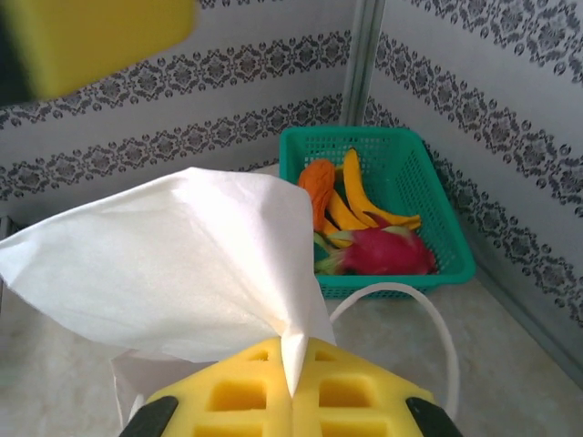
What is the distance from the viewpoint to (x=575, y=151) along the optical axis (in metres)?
0.439

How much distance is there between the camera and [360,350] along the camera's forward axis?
0.503m

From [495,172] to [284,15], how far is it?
440mm

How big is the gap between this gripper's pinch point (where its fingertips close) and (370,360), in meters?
0.444

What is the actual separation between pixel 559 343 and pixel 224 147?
680 millimetres

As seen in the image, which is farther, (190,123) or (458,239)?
(190,123)

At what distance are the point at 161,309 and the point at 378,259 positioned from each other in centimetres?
43.9

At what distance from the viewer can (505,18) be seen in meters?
0.469

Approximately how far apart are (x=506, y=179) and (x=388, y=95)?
29.7 centimetres

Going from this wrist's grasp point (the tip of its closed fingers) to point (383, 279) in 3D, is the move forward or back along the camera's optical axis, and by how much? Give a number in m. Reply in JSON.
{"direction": "forward", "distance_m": 0.365}

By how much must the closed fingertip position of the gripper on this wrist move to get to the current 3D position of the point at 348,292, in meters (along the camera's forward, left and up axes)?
(0.429, -0.082, -0.067)

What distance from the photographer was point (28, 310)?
529mm

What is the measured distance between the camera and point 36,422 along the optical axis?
431 mm

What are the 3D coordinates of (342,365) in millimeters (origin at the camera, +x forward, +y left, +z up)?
(75, -11, -30)

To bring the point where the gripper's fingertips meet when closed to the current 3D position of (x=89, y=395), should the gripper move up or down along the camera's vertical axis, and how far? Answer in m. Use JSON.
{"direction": "down", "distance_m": 0.186}

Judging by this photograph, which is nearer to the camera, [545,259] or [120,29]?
[120,29]

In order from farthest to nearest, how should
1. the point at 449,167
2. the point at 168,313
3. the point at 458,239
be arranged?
the point at 449,167 > the point at 458,239 > the point at 168,313

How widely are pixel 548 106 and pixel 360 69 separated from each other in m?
0.389

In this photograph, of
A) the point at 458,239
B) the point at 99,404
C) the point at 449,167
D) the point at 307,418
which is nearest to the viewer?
the point at 307,418

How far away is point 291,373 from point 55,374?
0.536 metres

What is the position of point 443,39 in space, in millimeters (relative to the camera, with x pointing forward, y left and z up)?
(565, -241, 291)

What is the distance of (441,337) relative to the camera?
516mm

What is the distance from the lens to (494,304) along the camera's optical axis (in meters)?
0.558

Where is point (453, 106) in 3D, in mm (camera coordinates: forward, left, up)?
(586, -266, 192)

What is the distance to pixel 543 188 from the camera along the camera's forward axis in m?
0.489

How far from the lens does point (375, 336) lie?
1.701ft
